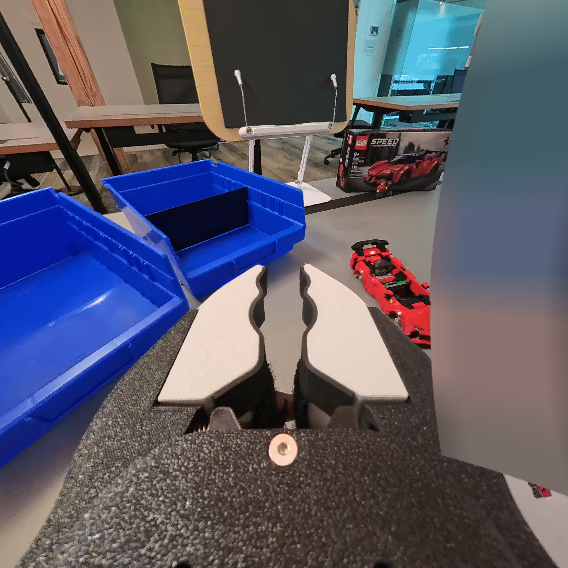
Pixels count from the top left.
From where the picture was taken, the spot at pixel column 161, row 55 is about 4.59m away.
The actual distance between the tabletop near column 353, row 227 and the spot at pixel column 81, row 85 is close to 2.52m.
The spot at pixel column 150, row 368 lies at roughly 0.07m from the camera.
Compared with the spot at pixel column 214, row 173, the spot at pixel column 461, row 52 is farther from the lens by 3.80m.
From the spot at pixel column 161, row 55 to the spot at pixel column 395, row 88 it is 4.60m.
